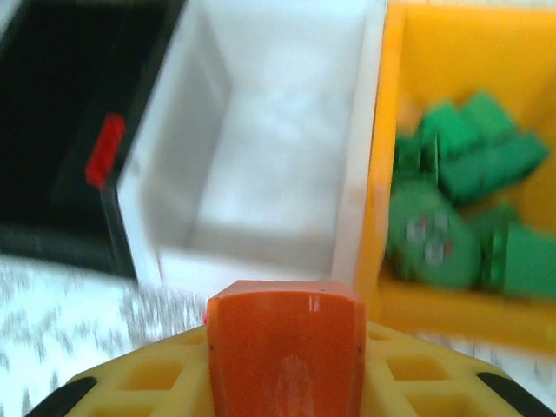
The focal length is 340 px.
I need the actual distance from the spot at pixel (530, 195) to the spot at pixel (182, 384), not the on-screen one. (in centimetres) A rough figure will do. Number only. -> 23
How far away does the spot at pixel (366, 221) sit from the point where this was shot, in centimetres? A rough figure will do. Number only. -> 15
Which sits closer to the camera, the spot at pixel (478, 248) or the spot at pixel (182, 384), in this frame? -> spot at pixel (182, 384)
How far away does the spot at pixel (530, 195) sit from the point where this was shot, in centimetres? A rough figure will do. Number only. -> 21
